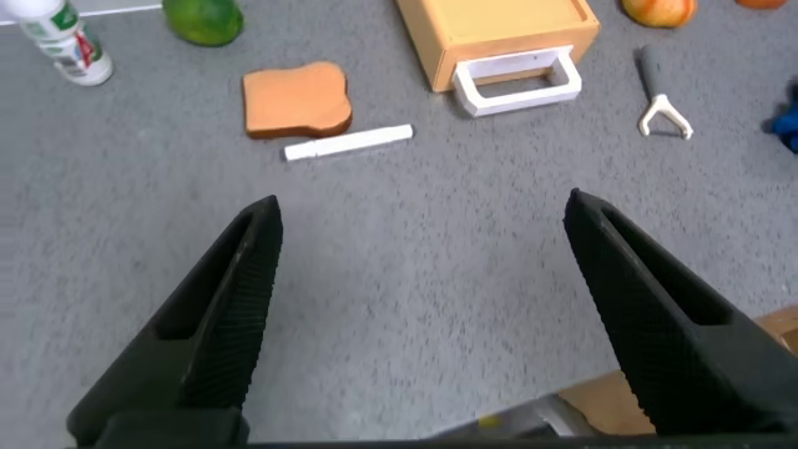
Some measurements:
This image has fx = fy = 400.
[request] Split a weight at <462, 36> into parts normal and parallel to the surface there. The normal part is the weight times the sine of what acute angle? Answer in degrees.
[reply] About 78 deg.
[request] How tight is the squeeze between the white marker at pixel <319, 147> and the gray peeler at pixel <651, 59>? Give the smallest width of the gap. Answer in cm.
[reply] About 29.1 cm.
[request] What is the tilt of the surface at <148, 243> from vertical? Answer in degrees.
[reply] About 90 deg.
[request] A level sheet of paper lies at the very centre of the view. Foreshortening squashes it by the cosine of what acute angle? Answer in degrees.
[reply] About 23 deg.
